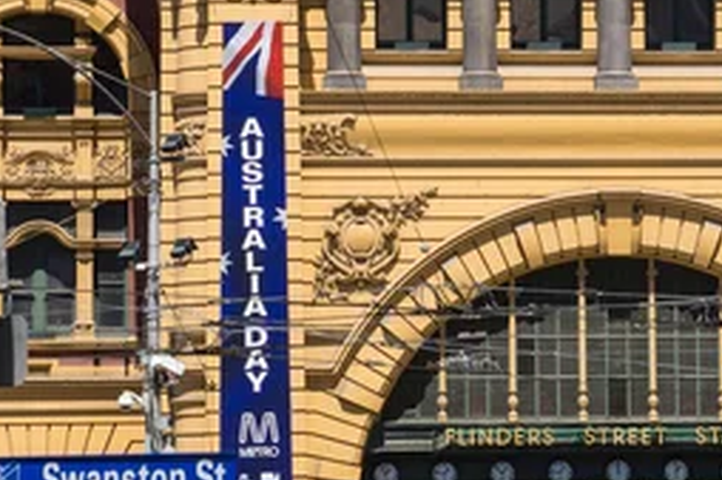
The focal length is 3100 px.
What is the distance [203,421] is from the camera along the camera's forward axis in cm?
5848

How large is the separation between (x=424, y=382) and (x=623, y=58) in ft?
24.1

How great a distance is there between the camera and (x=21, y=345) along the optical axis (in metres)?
12.0

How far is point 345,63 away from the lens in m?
59.5

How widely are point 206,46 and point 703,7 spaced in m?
9.77

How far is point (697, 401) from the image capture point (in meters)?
59.5

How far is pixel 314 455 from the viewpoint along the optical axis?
192 ft

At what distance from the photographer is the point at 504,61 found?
197 feet

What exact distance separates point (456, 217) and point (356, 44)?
3847 mm

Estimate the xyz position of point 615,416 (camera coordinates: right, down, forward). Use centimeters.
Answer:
(489, 339, 5942)

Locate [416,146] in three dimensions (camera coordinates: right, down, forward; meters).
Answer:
(1.06, -1.80, 59.38)

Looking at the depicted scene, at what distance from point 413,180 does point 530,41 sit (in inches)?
145

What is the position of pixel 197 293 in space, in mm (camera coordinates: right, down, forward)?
(-3082, 1019, 58503)

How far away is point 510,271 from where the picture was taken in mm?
59236

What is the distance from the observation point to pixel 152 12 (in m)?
61.9

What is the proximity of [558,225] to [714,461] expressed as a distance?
5.50 m

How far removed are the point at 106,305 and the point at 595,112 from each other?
1070 centimetres

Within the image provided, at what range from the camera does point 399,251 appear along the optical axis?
194ft
